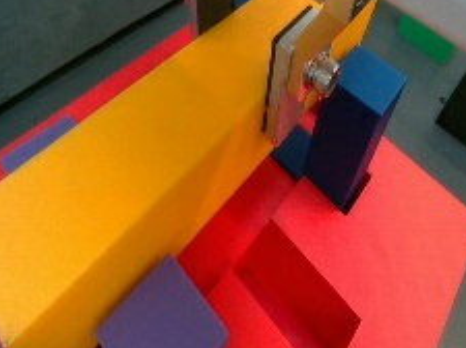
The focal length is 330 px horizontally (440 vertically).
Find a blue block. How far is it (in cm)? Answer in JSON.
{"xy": [351, 125], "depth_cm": 16.4}
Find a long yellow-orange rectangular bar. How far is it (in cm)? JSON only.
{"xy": [52, 249], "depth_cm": 8.8}
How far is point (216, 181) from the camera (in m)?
0.126
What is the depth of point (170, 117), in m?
0.115
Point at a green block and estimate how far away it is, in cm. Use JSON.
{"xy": [433, 44], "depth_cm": 36.0}
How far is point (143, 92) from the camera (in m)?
0.121
